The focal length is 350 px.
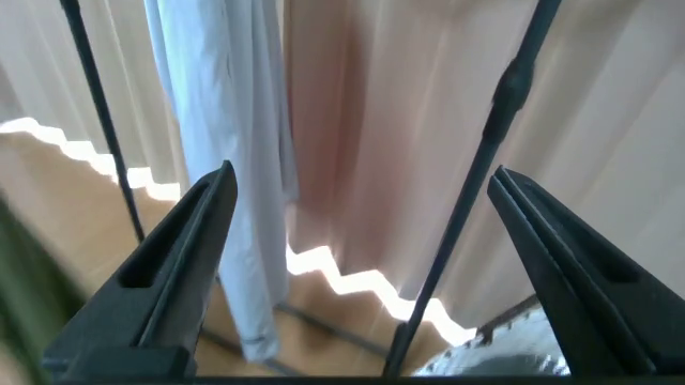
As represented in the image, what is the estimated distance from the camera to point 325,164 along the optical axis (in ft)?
2.676

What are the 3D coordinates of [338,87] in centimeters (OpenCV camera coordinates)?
(-0.6, -20.3, 67.4)

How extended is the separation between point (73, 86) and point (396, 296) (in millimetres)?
1125

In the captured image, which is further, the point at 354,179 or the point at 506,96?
the point at 354,179

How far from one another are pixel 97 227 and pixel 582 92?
4.253 feet

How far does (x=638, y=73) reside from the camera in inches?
19.87

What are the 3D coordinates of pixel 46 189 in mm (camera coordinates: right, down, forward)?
(-1008, -10, 1183)

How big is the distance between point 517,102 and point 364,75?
34.0cm

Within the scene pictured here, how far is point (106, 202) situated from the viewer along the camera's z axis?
116.4 centimetres

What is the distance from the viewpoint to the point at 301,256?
104.8 centimetres

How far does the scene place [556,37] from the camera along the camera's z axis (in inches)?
20.16

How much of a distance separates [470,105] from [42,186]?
1.385 meters

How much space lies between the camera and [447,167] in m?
0.699

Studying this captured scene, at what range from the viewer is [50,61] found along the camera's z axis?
98.7 centimetres

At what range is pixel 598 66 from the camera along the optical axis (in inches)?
20.27

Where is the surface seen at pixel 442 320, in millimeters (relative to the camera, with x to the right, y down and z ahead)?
(273, 346, 947)

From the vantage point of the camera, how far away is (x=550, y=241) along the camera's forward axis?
0.340ft

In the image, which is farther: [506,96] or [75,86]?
[75,86]

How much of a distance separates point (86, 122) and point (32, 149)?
1.201ft

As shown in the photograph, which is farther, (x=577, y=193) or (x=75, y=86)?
(x=75, y=86)

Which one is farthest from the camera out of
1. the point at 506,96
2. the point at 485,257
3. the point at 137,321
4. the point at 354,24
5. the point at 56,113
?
the point at 56,113

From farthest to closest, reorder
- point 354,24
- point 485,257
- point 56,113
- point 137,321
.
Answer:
point 56,113
point 485,257
point 354,24
point 137,321

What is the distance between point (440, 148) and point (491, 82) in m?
0.151
